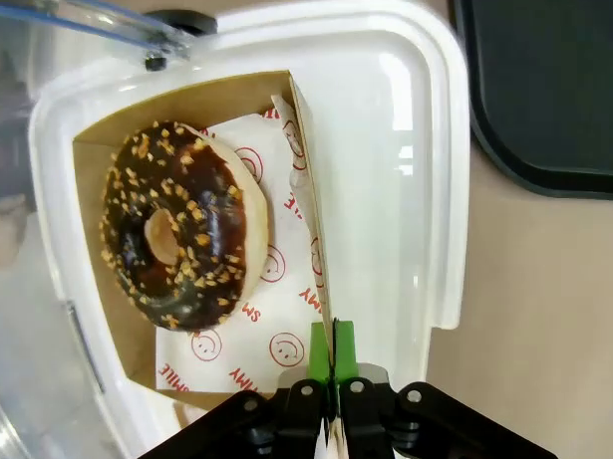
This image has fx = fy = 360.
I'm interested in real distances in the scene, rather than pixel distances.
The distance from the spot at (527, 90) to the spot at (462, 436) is 18.6cm.
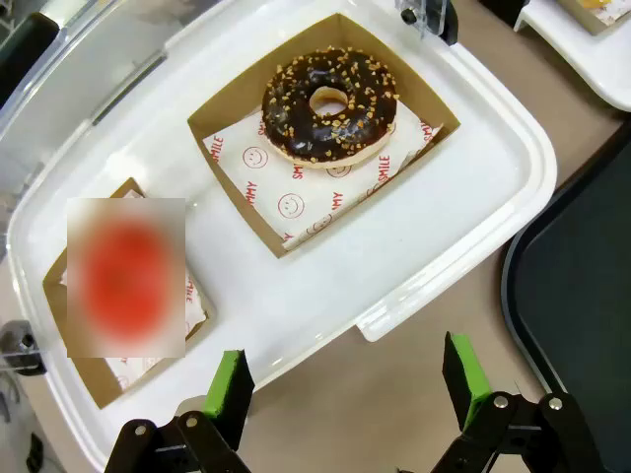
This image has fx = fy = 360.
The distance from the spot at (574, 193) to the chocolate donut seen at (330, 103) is 19.0cm.
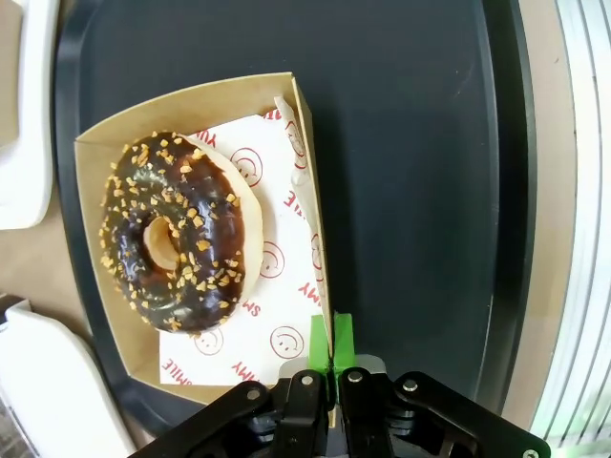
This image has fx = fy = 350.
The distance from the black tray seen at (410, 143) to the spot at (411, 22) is 5.8cm.
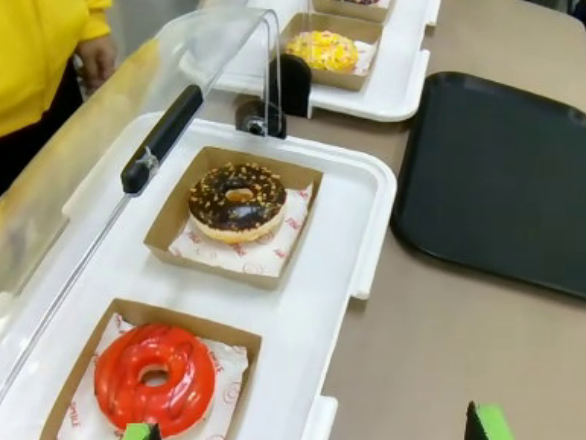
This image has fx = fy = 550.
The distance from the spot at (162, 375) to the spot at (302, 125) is 36.1cm.
